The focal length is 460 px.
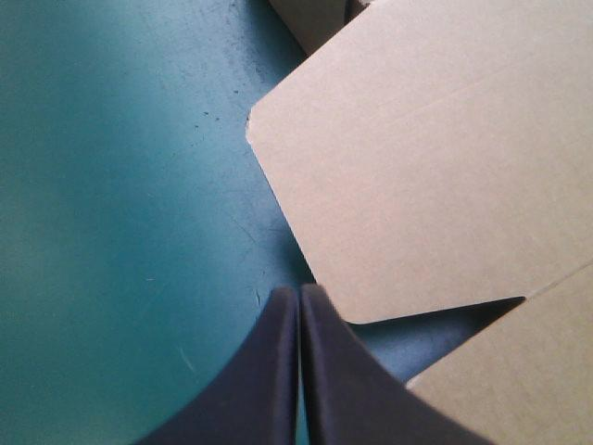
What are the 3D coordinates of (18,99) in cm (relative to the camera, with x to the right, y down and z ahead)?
(-21.3, -7.8, 36.0)

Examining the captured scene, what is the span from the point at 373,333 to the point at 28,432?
0.662 feet

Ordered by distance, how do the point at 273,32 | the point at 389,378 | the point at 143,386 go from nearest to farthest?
the point at 389,378 → the point at 143,386 → the point at 273,32

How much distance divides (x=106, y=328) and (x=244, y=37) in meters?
0.25

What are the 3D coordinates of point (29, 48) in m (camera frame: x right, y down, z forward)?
(-0.218, -0.125, 0.384)

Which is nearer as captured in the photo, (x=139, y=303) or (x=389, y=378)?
(x=389, y=378)

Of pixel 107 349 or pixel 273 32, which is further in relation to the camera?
pixel 273 32

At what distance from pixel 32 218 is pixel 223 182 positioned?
13.0 cm

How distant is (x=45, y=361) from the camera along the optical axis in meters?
0.27

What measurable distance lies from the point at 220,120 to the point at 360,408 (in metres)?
0.30

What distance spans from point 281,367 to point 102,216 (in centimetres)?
26.7

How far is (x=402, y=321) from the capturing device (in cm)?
27.7

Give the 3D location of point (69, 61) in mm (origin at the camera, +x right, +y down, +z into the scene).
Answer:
(-181, -112, 377)

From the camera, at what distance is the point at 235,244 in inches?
11.87

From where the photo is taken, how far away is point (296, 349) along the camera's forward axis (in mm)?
98

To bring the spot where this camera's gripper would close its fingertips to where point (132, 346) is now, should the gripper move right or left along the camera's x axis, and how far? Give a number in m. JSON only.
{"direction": "left", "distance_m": 0.097}

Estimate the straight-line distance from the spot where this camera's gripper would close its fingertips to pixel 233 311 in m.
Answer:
0.17

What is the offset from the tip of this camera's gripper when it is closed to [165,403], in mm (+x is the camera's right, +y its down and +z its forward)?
(-73, 83, 140)

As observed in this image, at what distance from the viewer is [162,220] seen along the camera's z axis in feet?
1.02

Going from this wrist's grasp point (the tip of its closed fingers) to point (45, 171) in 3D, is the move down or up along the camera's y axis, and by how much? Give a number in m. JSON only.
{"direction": "up", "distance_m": 0.052}

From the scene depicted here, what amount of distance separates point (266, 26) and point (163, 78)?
9.8 centimetres

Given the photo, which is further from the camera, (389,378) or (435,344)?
(435,344)

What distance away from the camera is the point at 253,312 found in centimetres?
28.2

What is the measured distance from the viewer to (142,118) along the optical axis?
349 millimetres

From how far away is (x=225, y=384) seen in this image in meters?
0.07

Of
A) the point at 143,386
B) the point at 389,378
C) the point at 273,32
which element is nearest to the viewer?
the point at 389,378

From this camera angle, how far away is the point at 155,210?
12.36 inches
